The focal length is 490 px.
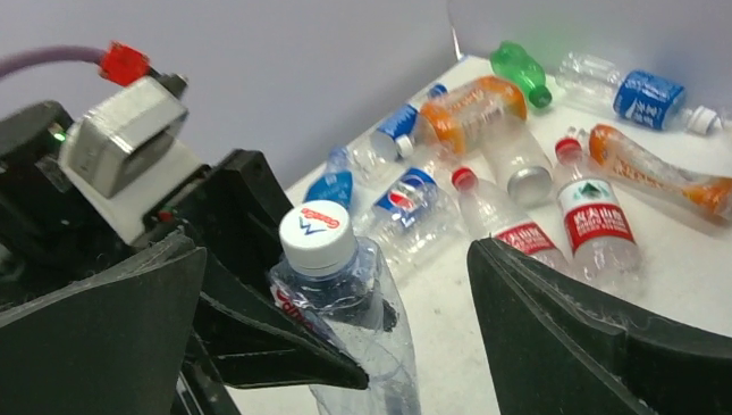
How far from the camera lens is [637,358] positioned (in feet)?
0.226

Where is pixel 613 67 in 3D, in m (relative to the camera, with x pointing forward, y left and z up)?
(0.703, -0.351, 0.199)

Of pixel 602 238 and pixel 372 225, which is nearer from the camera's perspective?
pixel 602 238

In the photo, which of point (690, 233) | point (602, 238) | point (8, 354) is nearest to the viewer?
point (8, 354)

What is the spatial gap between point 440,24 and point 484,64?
11.5cm

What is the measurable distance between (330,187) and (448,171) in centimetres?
17.3

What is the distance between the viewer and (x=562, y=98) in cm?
78.3

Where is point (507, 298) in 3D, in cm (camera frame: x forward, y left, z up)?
(11.9, -3.3, -2.1)

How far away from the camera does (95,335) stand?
0.085 meters

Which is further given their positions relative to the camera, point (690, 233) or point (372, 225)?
point (372, 225)

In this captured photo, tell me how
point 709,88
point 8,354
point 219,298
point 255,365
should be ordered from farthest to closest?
point 709,88 > point 255,365 > point 219,298 > point 8,354

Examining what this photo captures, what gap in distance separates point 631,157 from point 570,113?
0.184 metres

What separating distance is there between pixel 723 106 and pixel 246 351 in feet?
2.249

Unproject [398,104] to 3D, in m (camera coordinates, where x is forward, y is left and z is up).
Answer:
(0.966, -0.064, 0.204)

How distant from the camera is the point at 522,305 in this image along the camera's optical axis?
0.109 meters

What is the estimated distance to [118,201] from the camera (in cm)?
22.0

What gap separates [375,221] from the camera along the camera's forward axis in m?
0.672

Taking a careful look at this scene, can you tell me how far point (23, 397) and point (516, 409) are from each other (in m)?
0.096

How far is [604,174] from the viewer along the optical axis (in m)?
0.636

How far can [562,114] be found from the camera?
760mm

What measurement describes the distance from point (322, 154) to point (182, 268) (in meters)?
0.780

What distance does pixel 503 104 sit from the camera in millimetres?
716

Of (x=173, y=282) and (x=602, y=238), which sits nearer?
(x=173, y=282)
